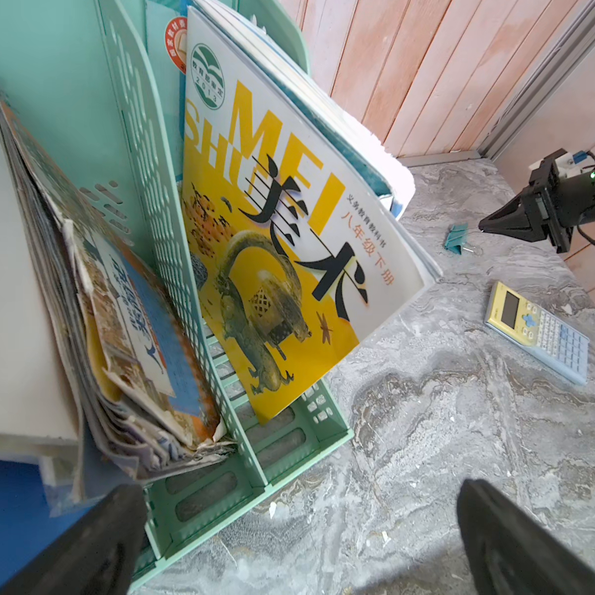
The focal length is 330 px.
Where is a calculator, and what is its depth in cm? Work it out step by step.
Pixel: (519, 319)
Edges: (490, 298), (586, 365)
Apparent span = √((586 − 490)² + (365 − 298)²) = 117 px
Physical span ≈ 16.5 cm
Depth = focal length × physical span ÷ apparent span = 330 × 16.5 ÷ 117 = 46.5 cm
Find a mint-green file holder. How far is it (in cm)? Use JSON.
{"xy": [63, 52], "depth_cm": 18.6}
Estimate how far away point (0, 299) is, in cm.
11.0
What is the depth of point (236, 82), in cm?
17.6
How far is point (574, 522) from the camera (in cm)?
39.4
